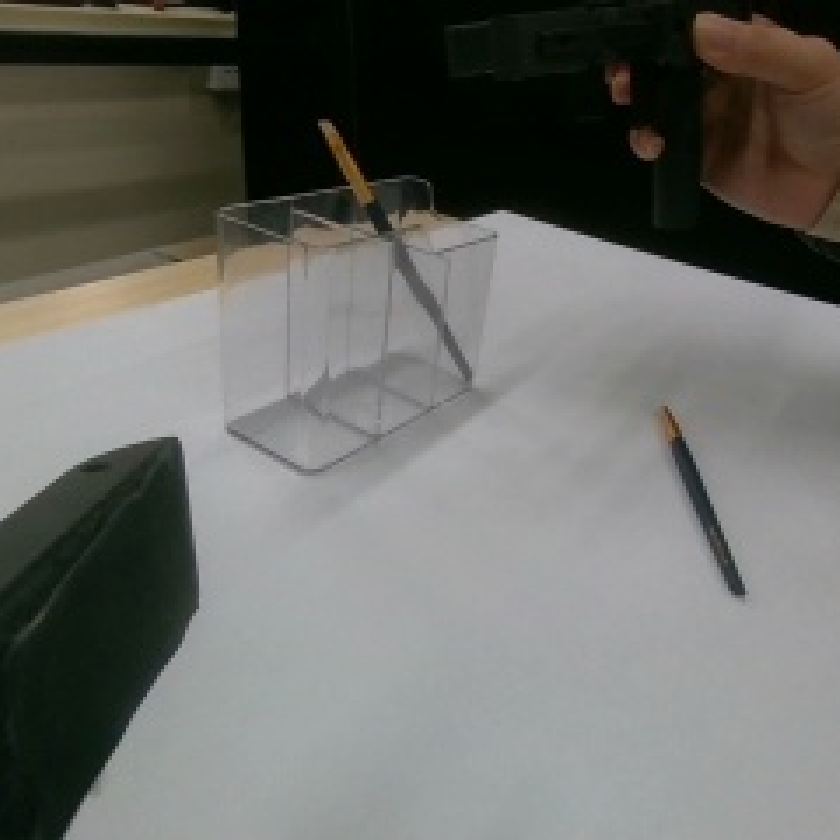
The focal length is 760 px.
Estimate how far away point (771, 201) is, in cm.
39.1
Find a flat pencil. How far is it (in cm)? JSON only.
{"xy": [705, 502], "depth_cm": 33.1}
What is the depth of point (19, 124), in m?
1.39
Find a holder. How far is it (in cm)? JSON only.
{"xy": [313, 351], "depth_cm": 30.0}
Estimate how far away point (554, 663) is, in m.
0.25
